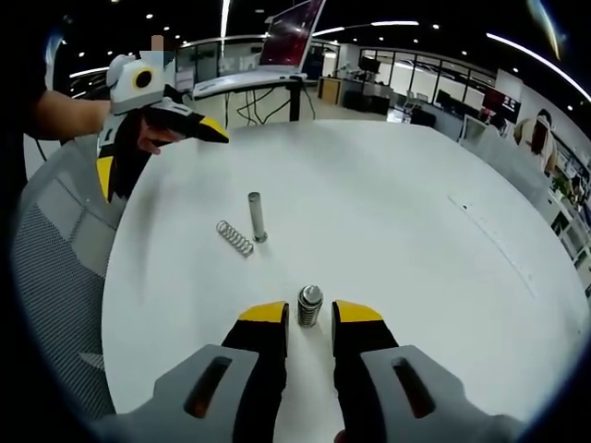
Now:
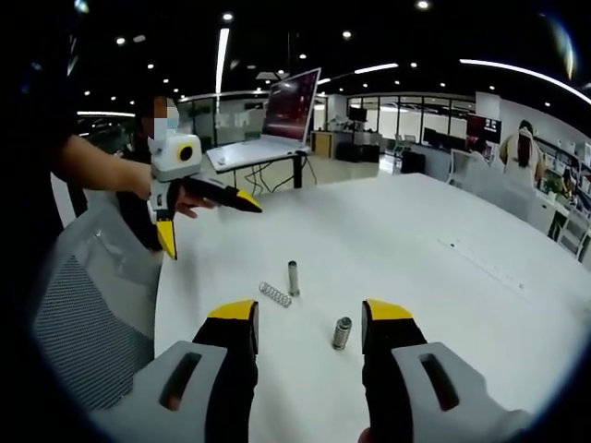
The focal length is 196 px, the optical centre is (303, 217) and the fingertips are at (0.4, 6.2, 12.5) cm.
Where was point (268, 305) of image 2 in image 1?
[224, 250]
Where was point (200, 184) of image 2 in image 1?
[162, 113]
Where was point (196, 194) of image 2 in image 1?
[159, 126]
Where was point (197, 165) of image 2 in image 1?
[158, 92]
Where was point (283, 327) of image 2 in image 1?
[240, 280]
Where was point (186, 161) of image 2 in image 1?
[144, 88]
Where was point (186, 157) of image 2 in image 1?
[144, 83]
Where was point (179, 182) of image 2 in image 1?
[139, 113]
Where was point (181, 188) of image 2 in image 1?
[143, 121]
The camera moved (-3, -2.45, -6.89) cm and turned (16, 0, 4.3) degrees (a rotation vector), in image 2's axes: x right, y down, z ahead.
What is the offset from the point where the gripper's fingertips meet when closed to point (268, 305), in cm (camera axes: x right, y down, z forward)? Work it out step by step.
Same point in image 1: (224, 250)
Lens distortion: small
Corrected for the turn = (224, 250) rotated by (-16, 0, -4.3) degrees = (221, 317)
Shift in x = 221 - 268 = -47 px
Pixels from centre = 221 - 303 = -82 px
Depth = (focal length × move right - pixels from centre × move ahead) / shift = (196 × (-3) - (-82) × (-6.89)) / (-47) = (-588 - 564.98) / (-47) = -1152.98 / (-47) = 24.5 cm
Right of the camera ≈ -4.8 cm
Down from the camera ≈ 11.9 cm
From the fingertips = (right, down, depth) - fingertips = (-4.8, 11.9, 24.5) - (0.4, 6.2, 12.5) = (-5.2, 5.7, 12.0) cm
Is that point where the fingertips would close? no
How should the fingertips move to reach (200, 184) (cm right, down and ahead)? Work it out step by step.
Same point in image 1: (162, 113)
Lens distortion: too large to triangulate
Estimated depth ≈ 27.0 cm
Right of the camera ≈ -15.9 cm
Down from the camera ≈ -5.2 cm
From the fingertips = (right, down, depth) - fingertips = (-15.9, -5.2, 27.0) - (0.4, 6.2, 12.5) = (-16.3, -11.4, 14.5) cm
Is that point where the fingertips would close? no
